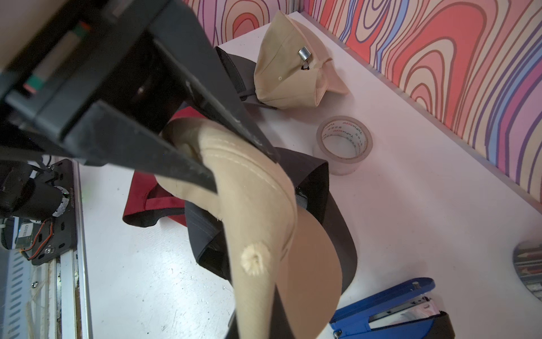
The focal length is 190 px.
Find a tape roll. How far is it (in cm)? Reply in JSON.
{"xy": [343, 146], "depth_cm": 39.4}
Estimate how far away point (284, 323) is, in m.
0.06
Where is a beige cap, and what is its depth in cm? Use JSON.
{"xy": [288, 86], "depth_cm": 35.8}
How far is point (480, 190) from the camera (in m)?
0.34
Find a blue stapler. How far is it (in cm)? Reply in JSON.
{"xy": [360, 320], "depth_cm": 25.0}
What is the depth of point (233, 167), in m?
0.08
